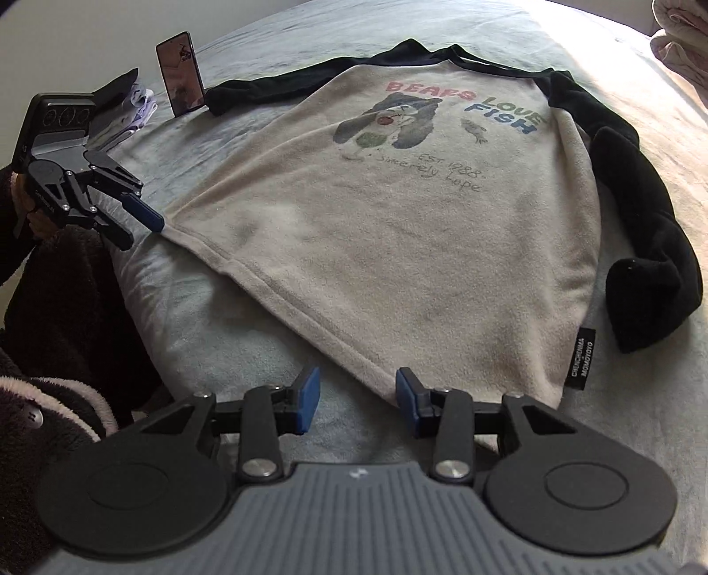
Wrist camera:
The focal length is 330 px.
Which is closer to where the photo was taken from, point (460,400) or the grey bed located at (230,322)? Point (460,400) is nearer.
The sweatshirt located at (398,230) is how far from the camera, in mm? I'd say 227 mm.
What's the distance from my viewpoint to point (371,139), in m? Roughly 0.297 m from the viewpoint.
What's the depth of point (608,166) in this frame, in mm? Maybe 198 mm.
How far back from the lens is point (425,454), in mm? Roughly 151 mm from the viewpoint.
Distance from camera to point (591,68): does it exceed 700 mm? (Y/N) N
